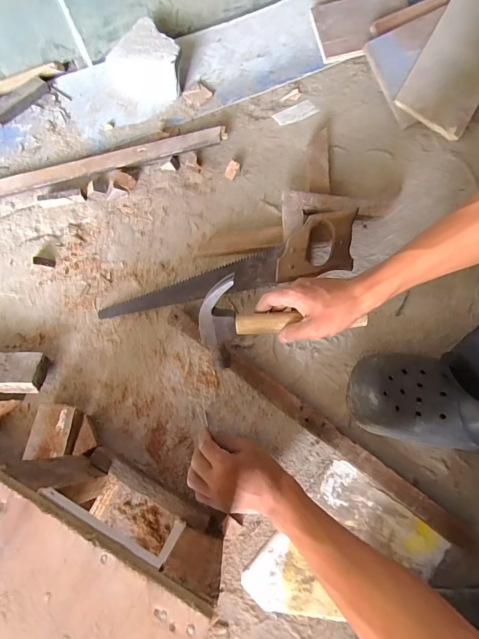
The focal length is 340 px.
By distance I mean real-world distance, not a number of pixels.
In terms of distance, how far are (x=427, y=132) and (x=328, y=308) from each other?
0.522 m

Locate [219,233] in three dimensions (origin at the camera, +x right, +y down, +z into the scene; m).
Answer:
(-0.034, -0.148, 0.586)

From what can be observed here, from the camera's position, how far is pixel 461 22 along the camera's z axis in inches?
25.06

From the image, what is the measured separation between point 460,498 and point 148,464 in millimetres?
426

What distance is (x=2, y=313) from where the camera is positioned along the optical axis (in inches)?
21.85

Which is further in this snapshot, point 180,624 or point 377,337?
point 377,337

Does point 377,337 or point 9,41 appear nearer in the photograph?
point 377,337

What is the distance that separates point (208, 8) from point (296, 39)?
20.2cm

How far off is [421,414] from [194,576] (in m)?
0.317

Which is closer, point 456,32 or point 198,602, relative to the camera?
point 198,602

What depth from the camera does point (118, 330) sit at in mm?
544

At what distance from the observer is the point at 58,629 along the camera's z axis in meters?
0.244

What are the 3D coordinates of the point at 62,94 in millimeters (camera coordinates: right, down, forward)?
(-358, -454, 690)

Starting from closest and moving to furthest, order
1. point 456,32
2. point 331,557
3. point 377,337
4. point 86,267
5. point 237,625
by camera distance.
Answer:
point 331,557
point 237,625
point 377,337
point 86,267
point 456,32

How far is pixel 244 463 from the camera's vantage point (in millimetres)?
411

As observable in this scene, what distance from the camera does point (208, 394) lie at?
1.652 feet

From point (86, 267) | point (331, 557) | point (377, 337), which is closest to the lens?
point (331, 557)

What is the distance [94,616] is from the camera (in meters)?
0.246

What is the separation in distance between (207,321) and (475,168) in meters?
0.610

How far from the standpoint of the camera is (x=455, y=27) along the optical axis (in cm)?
63.4

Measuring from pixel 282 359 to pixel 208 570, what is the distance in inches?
11.31

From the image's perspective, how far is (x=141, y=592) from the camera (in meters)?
0.250

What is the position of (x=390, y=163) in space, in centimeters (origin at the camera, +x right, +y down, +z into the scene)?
(28.9, -29.7, 64.4)
